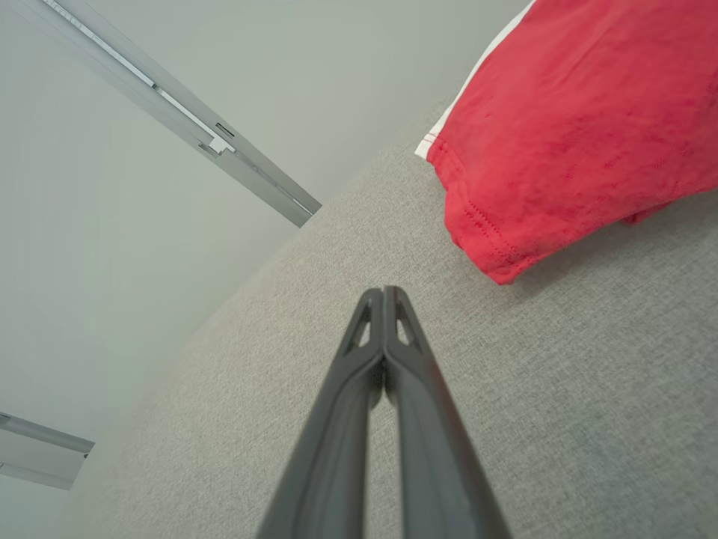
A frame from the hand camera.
Ranking point (55, 171) and the red garment at (610, 126) by depth, the farther comes out as point (55, 171).
Point (166, 320) has a depth from the camera of eight hundred ninety-nine millimetres.
The estimated depth of point (605, 28) from the camera is one hundred forty-eight millimetres.
Between point (651, 104) and point (334, 135), the lens is nearest to point (651, 104).
Point (473, 205) appears at a camera distance of one hundred eighty-three millimetres.
The camera sees point (304, 242) at a depth of four hundred nineteen millimetres.
